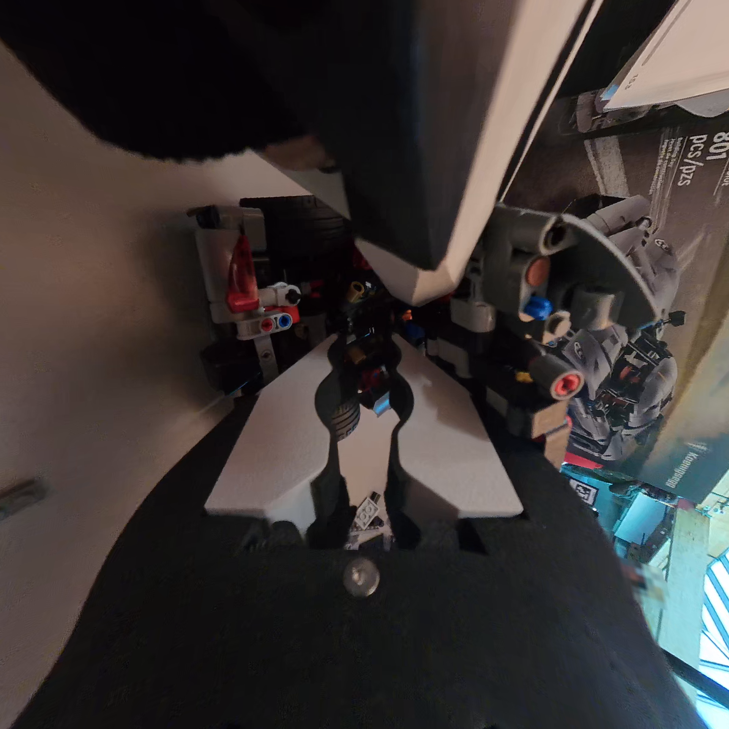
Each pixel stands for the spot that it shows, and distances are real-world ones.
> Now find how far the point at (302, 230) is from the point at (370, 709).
13.2 cm
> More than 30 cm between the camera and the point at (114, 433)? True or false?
false
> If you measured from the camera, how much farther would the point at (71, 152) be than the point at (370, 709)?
6.1 cm
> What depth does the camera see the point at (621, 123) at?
24.8 cm
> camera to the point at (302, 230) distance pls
12.3 cm
